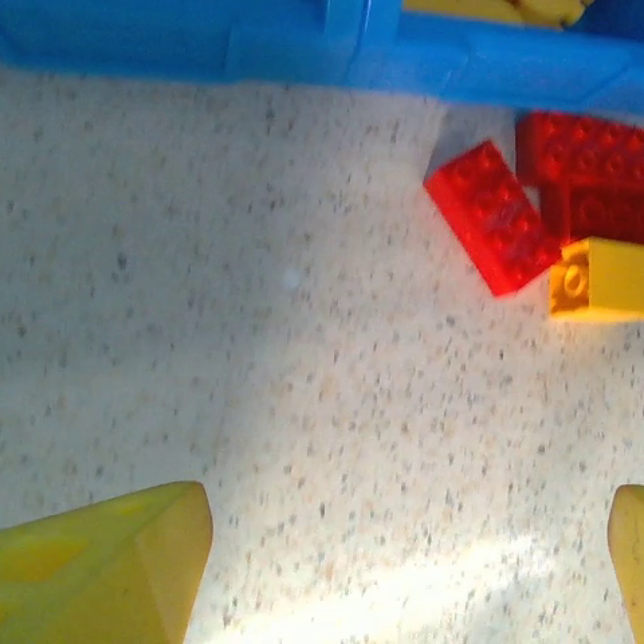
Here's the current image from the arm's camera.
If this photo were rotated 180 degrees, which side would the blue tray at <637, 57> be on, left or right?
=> left
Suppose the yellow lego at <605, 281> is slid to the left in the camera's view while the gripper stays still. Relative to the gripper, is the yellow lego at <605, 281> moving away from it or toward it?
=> toward it
